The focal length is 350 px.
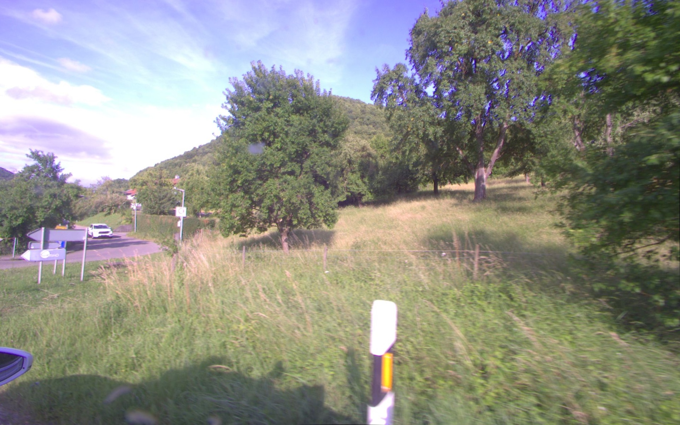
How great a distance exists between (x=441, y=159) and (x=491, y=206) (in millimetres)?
9070

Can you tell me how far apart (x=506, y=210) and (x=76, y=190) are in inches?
1104

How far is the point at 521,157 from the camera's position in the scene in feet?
102

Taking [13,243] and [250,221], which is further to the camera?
[13,243]

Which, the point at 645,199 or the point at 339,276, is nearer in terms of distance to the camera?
the point at 645,199

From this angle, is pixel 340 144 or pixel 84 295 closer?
pixel 84 295

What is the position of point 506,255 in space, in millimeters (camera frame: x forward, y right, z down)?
(9779, 4664, 999)

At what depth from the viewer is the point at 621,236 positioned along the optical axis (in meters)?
5.02

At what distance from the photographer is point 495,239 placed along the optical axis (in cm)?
1360

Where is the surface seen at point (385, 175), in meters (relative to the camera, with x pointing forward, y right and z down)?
(35.54, 4.65, -4.29)

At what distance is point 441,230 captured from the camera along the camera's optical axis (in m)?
17.4

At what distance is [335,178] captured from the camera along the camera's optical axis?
648 inches

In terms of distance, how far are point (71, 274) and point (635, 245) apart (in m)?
14.5

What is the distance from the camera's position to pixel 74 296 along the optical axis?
8.04 meters

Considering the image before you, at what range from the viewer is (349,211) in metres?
33.3

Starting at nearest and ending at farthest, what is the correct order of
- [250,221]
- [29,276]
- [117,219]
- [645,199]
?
[645,199]
[29,276]
[250,221]
[117,219]

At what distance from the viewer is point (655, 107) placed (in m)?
4.96

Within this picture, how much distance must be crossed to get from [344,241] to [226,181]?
7.99 m

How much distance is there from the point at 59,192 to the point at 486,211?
26.9 meters

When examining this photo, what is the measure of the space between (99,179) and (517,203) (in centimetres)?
7813

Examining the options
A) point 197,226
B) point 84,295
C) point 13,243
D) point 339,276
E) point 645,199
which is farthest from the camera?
point 197,226

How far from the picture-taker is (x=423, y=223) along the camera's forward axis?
61.5 feet

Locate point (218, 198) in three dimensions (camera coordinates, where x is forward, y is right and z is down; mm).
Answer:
(13249, -4633, -751)
